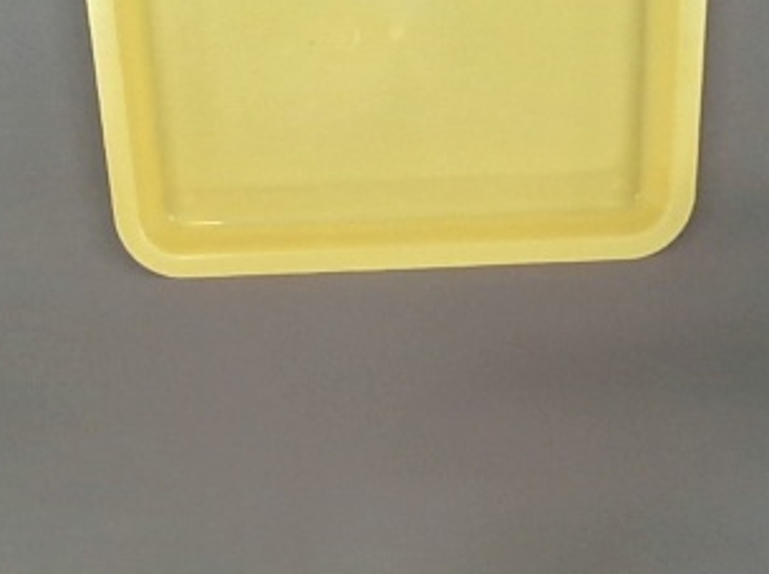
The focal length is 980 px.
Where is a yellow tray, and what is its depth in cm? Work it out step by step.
Location: (392, 16)
Edge pixels: (91, 31), (706, 3)
Apparent size = √((706 - 91)² + (31 - 3)²) = 616 px
Real size ≈ 33.4 cm
Depth = focal length · real size / apparent size = 980 · 33.4 / 616 = 53.1 cm
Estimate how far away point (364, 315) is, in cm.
61.0
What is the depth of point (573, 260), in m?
0.572
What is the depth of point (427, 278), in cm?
60.1
